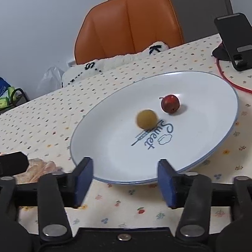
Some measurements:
(1) Teleop here, how wide is the small tan-yellow round fruit at (x=147, y=118) so I can set the jaws? (Unit: metres) Reply in plain English.
Solution: About 0.030 m across.
(2) How far into the scene is the small tan-yellow round fruit at (x=147, y=118), counting from the camera? (Unit: metres) Reply in plain English.
Solution: The depth is 0.293 m.
(3) Depth check: which is nearer the camera, the phone stand at (x=241, y=41) or the white plate at (x=205, y=91)? Reply in plain English.
Solution: The white plate is the nearer one.
